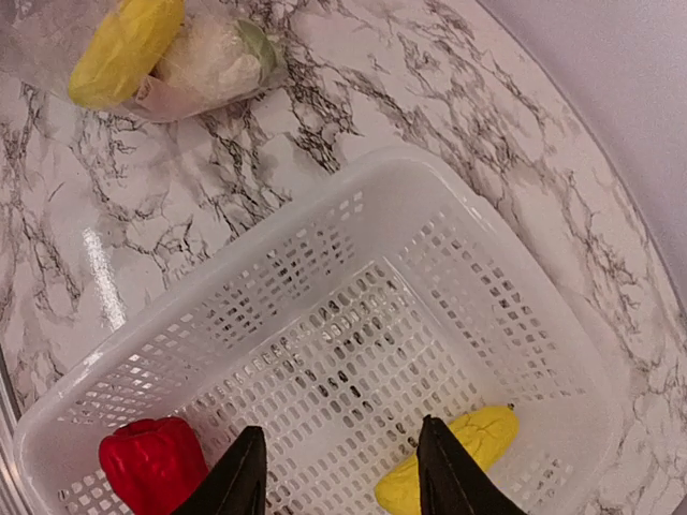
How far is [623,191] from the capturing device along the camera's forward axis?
35.0 centimetres

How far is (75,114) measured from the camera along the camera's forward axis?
33.2cm

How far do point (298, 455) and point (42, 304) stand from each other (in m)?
0.28

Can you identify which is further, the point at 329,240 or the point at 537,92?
the point at 537,92

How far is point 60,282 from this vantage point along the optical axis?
0.28m

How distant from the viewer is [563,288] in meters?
0.31

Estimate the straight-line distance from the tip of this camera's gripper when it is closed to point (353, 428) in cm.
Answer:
19.4

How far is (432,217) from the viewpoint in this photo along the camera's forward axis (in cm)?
23.6

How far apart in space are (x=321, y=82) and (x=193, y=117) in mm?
135

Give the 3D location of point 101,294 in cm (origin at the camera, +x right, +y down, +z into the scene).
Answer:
(-20.9, 3.6, 28.5)

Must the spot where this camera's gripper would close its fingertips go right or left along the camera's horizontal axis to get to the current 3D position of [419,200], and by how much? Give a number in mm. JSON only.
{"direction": "right", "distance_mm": 53}

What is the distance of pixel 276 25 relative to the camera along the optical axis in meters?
0.38

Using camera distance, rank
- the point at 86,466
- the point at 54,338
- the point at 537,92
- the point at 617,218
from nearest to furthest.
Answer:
the point at 86,466
the point at 54,338
the point at 617,218
the point at 537,92

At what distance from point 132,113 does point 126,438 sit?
0.25 m

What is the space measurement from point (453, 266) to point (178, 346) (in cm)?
18.7

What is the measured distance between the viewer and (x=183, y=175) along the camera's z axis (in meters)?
0.32

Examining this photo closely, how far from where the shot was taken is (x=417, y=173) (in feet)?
0.72

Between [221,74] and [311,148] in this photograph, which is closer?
[221,74]

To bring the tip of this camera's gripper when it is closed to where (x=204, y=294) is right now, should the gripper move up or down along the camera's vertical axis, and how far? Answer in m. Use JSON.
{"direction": "up", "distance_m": 0.030}

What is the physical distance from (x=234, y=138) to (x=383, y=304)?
204 millimetres

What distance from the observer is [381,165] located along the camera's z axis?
0.21m

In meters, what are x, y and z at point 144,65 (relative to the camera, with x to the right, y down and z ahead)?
(-0.147, -0.145, 0.234)

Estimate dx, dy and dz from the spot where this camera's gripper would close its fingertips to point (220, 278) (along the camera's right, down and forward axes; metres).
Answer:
(-0.063, -0.039, 0.100)

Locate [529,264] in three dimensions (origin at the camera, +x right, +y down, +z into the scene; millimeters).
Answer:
(118, 6, 203)

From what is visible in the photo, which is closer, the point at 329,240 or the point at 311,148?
the point at 329,240

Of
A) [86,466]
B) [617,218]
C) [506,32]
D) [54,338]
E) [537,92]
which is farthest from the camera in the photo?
[506,32]

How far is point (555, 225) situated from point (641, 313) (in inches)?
6.06
